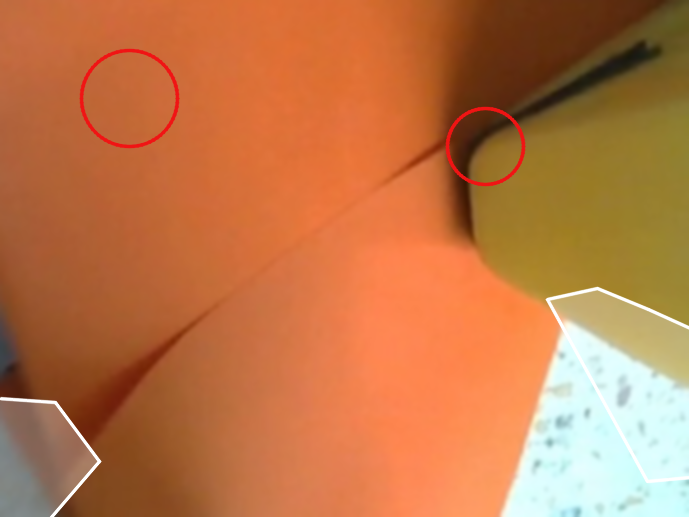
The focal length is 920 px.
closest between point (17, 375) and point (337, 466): point (17, 375)
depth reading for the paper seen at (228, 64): 90 millimeters
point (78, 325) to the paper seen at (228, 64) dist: 29 millimeters
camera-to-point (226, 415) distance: 97 millimeters
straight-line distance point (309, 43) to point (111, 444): 45 millimeters
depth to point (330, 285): 102 millimeters
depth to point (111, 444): 90 millimeters
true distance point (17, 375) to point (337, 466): 40 millimeters
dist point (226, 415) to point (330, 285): 18 millimeters
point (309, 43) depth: 95 millimeters
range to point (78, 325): 86 millimeters
